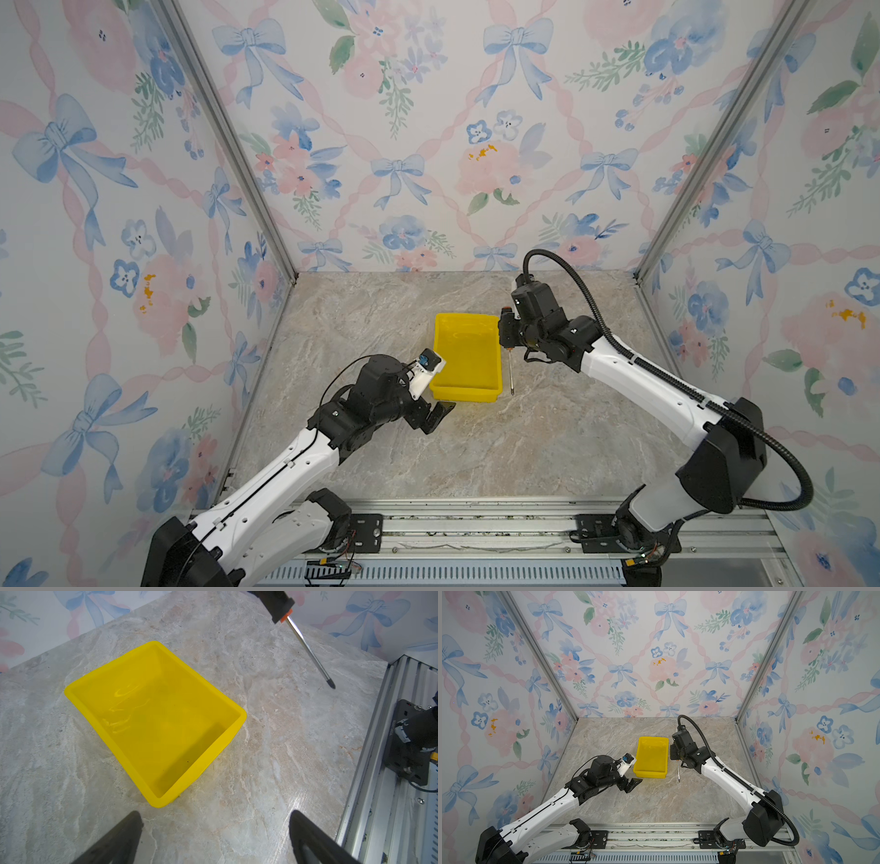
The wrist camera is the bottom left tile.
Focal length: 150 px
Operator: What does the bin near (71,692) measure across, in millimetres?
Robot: 173 millimetres.
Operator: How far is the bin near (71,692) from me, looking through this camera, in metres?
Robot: 0.238 metres.
